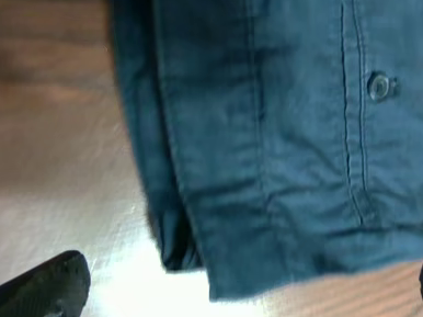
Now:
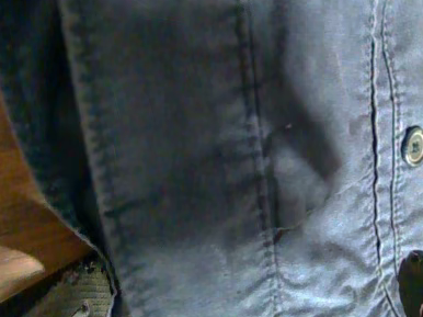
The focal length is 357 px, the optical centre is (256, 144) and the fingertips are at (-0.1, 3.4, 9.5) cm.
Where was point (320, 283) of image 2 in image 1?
[292, 160]
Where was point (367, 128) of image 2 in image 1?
[337, 65]
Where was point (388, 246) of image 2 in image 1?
[356, 161]
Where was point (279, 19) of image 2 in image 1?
out of view
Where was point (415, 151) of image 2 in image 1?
[379, 91]
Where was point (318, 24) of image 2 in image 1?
out of view
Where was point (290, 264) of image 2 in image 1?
[270, 138]
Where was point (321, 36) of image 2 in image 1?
out of view
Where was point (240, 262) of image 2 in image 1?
[236, 126]
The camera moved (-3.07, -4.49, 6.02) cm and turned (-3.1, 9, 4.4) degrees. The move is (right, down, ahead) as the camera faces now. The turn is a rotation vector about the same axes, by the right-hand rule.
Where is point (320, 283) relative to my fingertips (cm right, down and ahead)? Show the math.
In image 1: (292, 160)
Lens distortion: small
Without the rotation = (292, 160) rotated by (3.1, -9, -4.4) degrees = (236, 140)
Parallax in y = 140 − 283 = -143 px
Pixels from centre = 140 − 144 = -4 px
Depth = (focal length × move down − pixels from centre × move ahead) / parallax = (357 × (-4.49) − (-4) × 6.02) / (-143) = (-1602.93 − (-24.08)) / (-143) = -1578.85 / (-143) = 11.0 cm
Right of the camera = (x − centre x) × depth / focal length = (320 − 256) × 11.0 / 357 = 2.0 cm
Down from the camera = (y − centre y) × depth / focal length = (283 − 144) × 11.0 / 357 = 4.3 cm
From the fingertips = (right, down, depth) − fingertips = (2.0, 4.3, 11.0) − (-0.1, 3.4, 9.5) = (2.1, 0.9, 1.5) cm
If I closed now, would that point be between the fingertips? maybe
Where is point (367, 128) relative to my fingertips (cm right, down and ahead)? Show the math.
In image 1: (337, 65)
Lens distortion: small
Without the rotation = (337, 65) rotated by (3.1, -9, -4.4) degrees = (273, 43)
Parallax in x = 273 − 367 = -94 px
Pixels from centre = 273 − 256 = 17 px
Depth = (focal length × move right − pixels from centre × move ahead) / parallax = (357 × (-3.07) − 17 × 6.02) / (-94) = (-1095.99 − 102.34) / (-94) = -1198.33 / (-94) = 12.7 cm
Right of the camera = (x − centre x) × depth / focal length = (367 − 256) × 12.7 / 357 = 3.9 cm
Down from the camera = (y − centre y) × depth / focal length = (128 − 144) × 12.7 / 357 = -0.6 cm
From the fingertips = (right, down, depth) − fingertips = (3.9, -0.6, 12.7) − (-0.1, 3.4, 9.5) = (4.0, -4.0, 3.2) cm
If I closed now, would that point be between the fingertips? no
